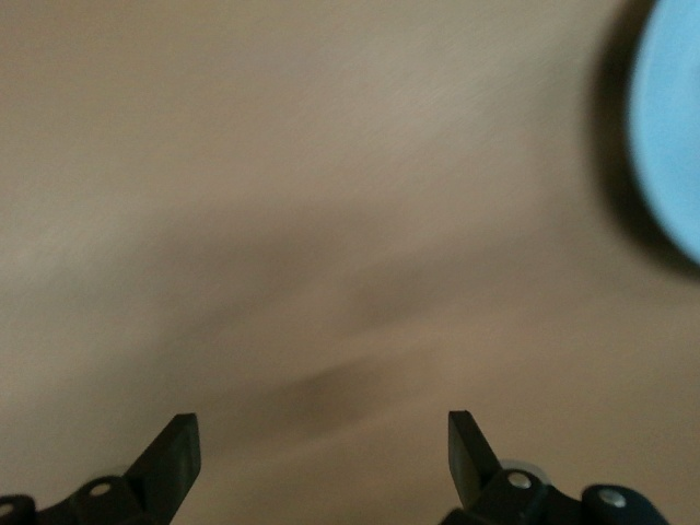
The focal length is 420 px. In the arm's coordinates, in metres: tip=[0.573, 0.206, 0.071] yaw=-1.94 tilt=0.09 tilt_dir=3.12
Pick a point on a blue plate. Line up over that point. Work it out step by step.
Blue plate: at (672, 143)
Spot straight below the gripper: (327, 344)
Gap right in the image ≈ 0.181 m
Gap up in the image ≈ 0.108 m
Image right, in the arm's axes = (cos(yaw), sin(yaw)) = (cos(-1.94), sin(-1.94)) = (-0.361, -0.933)
Image up, in the arm's axes = (-sin(yaw), cos(yaw)) = (0.933, -0.361)
Move = gap right * image right + gap up * image up = 0.181 * (-0.361, -0.933) + 0.108 * (0.933, -0.361) = (0.035, -0.208) m
Target = tip + move = (0.573, 0.206) + (0.035, -0.208) = (0.608, -0.002) m
Distance to move = sqrt(0.035^2 + (-0.208)^2) = 0.211 m
Already lined up (within 0.02 m)? 0.211 >= 0.02, so no
